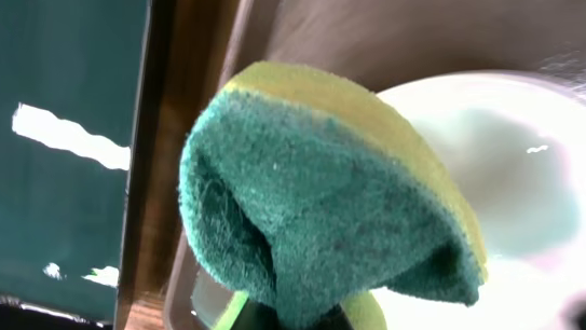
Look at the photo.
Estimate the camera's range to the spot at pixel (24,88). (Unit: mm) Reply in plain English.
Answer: Depth: 154 millimetres.
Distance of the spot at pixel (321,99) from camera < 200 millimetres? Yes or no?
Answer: yes
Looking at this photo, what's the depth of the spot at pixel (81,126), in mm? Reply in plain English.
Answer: About 161 millimetres.
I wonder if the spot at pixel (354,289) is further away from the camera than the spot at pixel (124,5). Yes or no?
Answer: no
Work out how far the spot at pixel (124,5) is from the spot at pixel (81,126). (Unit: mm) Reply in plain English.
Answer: Just about 60 millimetres.
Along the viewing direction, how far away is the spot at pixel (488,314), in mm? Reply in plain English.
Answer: The spot at pixel (488,314) sits about 204 millimetres away.
